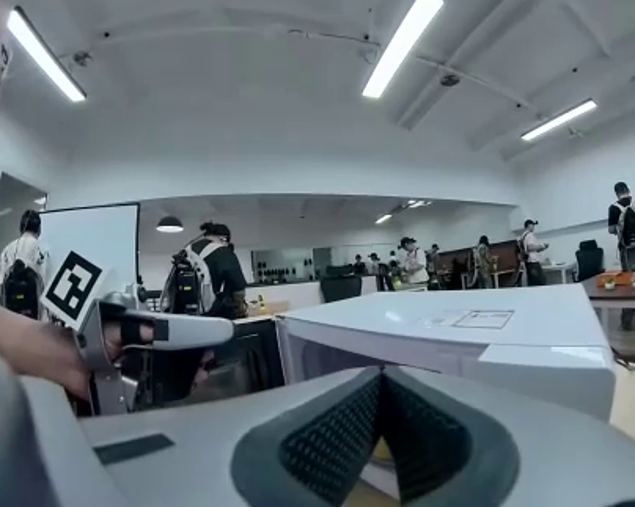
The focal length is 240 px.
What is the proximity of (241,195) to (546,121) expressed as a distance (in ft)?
13.74

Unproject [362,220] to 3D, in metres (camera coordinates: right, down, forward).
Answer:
(1.091, -0.825, 5.829)

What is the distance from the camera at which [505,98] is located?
2.40 metres

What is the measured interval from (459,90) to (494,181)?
2028 mm

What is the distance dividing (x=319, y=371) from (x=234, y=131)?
3408mm

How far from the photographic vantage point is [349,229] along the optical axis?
5.84 metres

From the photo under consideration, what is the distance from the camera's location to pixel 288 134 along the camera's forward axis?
311.0cm

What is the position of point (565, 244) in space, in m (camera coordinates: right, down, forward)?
(4.367, -0.148, 2.780)

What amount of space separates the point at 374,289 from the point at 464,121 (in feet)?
10.59

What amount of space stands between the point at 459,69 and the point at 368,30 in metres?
1.18

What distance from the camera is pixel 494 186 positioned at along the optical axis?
3563 mm

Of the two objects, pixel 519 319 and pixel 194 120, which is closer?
pixel 519 319

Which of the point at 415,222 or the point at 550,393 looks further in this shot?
the point at 415,222

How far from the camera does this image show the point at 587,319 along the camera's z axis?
0.356ft

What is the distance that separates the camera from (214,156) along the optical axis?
9.802ft

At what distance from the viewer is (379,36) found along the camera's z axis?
191.8 cm

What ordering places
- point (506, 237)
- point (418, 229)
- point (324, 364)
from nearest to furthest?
point (324, 364) → point (506, 237) → point (418, 229)

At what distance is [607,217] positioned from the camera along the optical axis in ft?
6.32

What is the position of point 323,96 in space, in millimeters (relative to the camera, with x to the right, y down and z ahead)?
(-27, -2223, 3061)

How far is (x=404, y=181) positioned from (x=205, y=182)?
2728mm

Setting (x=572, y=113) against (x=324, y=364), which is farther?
(x=572, y=113)

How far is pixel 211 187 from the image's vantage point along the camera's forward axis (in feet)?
9.62

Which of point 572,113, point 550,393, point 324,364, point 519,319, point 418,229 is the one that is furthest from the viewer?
point 418,229
